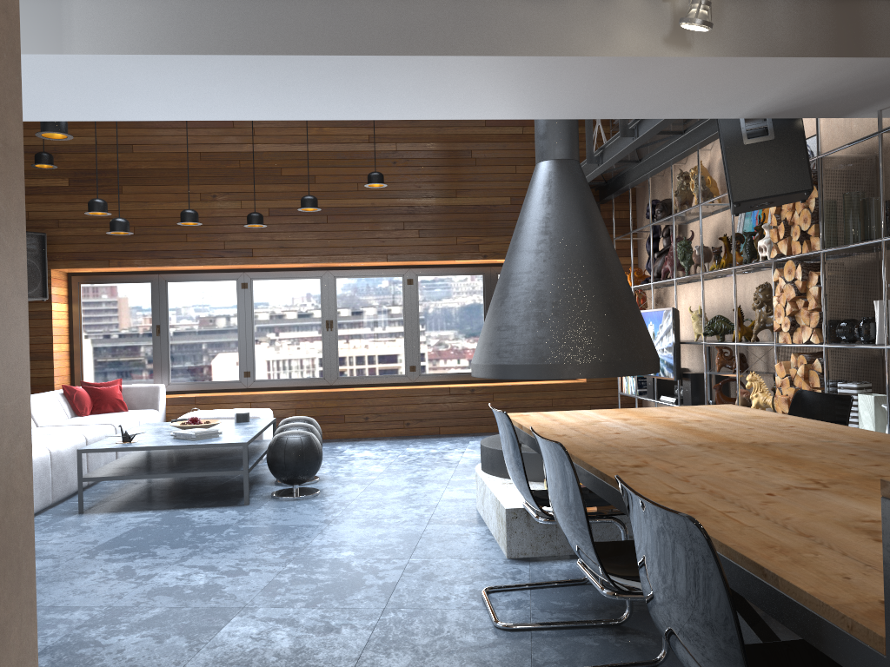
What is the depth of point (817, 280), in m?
4.710
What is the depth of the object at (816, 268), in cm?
486.1
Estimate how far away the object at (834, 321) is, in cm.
471.6
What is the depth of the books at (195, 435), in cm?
562.0
